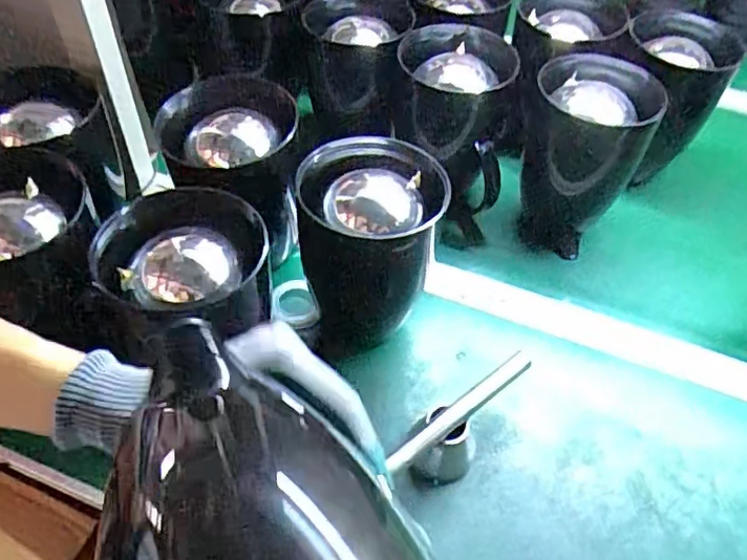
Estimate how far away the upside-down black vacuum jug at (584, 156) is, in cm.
70.6
